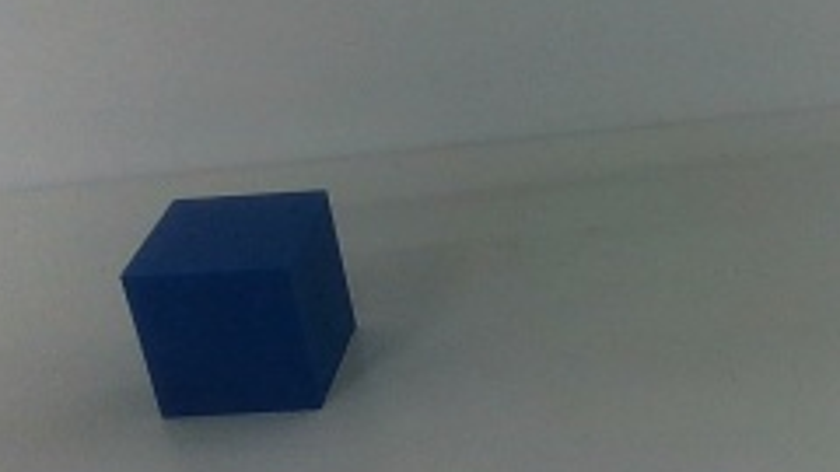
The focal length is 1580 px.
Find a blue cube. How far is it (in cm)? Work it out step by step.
Location: (232, 281)
Edge pixels: (132, 312), (349, 297)
Size in pixels = sqrt((349 - 132)^2 + (312 - 297)^2) = 218 px
Actual size: about 6.8 cm
Depth = focal length * actual size / size in pixels = 1580 * 6.8 / 218 = 49.3 cm
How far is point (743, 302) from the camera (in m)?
0.525
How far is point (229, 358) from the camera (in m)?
0.478
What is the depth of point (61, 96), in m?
0.662
